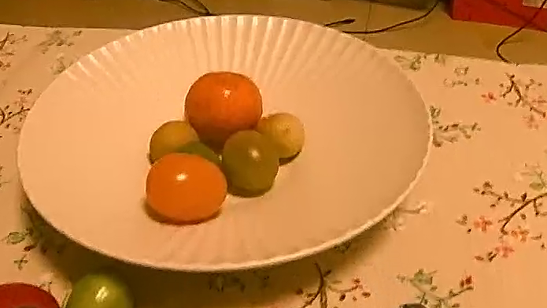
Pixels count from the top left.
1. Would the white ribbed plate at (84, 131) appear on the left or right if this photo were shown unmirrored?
left
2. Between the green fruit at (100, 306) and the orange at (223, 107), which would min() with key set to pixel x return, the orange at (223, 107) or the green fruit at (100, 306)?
the green fruit
